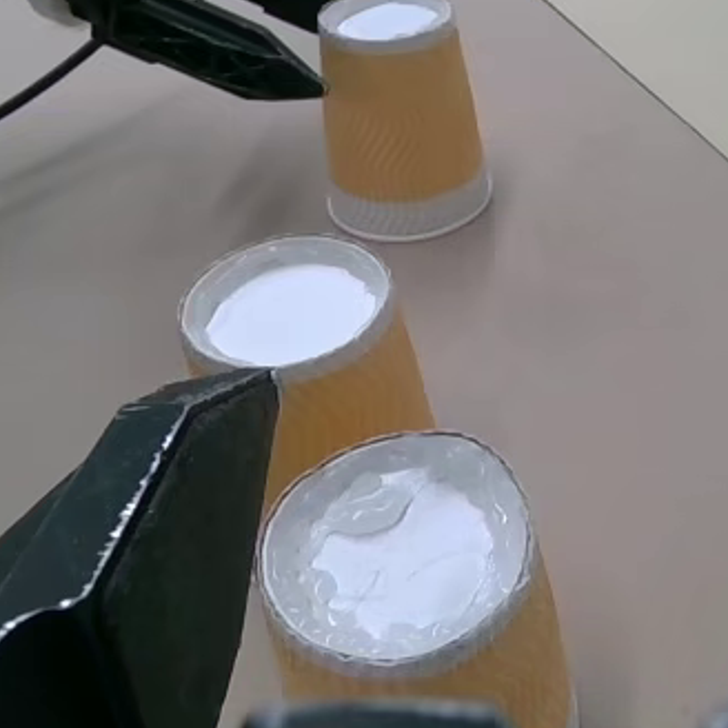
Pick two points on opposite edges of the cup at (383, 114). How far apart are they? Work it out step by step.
Actual span ≈ 5.8 cm
Edge pixels: (324, 117), (472, 110)
Span in the image = √((472 - 324)² + (117 - 110)²) = 148 px
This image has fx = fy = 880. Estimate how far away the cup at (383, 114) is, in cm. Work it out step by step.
Distance = focal length · actual span / span in the image = 880 · 5.8 / 148 = 34.5 cm
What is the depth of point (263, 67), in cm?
31.4
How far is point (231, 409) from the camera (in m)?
0.086
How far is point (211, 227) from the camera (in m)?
0.373
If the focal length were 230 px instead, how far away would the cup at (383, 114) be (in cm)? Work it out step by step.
Distance = focal length · actual span / span in the image = 230 · 5.8 / 148 = 9.0 cm
